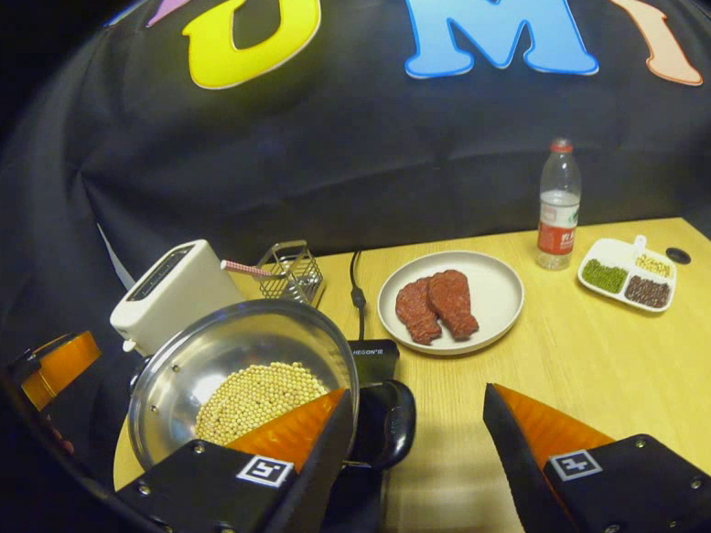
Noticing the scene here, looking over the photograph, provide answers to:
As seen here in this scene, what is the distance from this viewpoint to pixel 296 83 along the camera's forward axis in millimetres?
416

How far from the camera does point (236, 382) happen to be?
28.4 centimetres

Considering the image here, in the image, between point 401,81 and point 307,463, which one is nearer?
point 307,463

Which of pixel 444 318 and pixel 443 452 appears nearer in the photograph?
pixel 443 452

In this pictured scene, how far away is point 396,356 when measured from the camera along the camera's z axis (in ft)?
0.991

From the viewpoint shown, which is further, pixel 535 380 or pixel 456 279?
pixel 456 279

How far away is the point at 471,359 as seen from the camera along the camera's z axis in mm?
327

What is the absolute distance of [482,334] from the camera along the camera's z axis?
1.137 feet

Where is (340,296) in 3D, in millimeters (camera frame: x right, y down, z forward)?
(-26, 59, 507)

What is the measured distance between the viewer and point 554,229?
1.173ft

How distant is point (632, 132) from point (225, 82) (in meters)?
0.780

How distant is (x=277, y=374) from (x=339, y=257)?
15.03 inches

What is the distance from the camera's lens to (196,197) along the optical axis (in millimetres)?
564

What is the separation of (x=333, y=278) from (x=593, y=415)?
49.2 centimetres

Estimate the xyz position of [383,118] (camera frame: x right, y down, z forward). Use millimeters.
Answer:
(37, -287, 442)

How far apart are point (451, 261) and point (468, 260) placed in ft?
0.098

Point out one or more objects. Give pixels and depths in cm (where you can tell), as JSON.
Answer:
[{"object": "white toaster", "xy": [172, 293], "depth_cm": 32.9}, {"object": "water bottle", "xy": [556, 206]}, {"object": "plate", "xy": [499, 279], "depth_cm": 41.2}, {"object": "wire holder", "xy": [290, 272]}, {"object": "divided dish", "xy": [628, 273], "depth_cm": 30.3}, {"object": "cable", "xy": [359, 300]}]

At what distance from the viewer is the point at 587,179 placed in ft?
1.323
